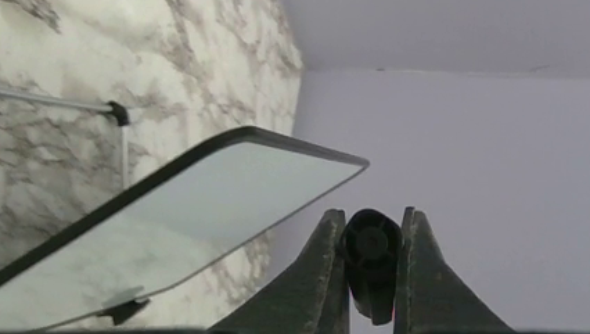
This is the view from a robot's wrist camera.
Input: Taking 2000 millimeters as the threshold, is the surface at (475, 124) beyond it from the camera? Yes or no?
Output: No.
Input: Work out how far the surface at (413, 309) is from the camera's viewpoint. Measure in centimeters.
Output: It's roughly 8.1 centimeters from the lens.
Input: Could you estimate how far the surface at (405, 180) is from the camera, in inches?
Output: Around 37.9 inches.
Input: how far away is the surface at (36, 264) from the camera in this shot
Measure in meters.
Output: Estimated at 0.255 meters.
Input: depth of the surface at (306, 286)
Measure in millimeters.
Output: Approximately 94 millimeters.
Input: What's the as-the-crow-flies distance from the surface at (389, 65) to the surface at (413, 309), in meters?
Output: ~0.983 meters
